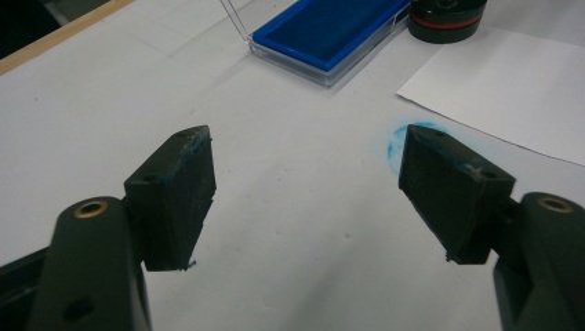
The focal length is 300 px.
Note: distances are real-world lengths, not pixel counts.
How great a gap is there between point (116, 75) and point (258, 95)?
0.15 metres

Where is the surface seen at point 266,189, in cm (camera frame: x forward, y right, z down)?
(17.6, -1.4, 1.5)

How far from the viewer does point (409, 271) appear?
5.43 inches

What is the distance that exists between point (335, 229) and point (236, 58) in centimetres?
18.0

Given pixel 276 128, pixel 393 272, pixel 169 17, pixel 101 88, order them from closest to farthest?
pixel 393 272
pixel 276 128
pixel 101 88
pixel 169 17

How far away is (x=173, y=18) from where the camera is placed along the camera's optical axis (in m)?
0.33

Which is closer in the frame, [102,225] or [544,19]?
[102,225]

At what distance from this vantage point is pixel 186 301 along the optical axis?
0.477 feet

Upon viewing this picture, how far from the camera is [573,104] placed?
17.8 centimetres

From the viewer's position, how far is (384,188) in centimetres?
16.5

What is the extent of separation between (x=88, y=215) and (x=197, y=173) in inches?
1.25

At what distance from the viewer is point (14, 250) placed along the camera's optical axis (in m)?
0.18

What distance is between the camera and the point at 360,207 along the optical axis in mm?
160

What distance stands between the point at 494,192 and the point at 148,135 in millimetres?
216

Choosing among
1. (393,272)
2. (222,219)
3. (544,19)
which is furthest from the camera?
(544,19)

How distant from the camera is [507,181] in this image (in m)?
0.07

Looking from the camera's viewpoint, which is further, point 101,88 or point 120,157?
point 101,88

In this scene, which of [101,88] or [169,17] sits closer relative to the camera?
[101,88]

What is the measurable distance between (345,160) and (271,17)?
0.19 m

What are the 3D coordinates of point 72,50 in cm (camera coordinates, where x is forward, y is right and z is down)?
(32.0, -23.6, -12.4)

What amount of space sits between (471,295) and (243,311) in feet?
0.33

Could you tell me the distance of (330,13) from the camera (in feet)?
0.83

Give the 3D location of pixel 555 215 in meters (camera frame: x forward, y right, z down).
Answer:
(0.066, 0.059, 0.011)
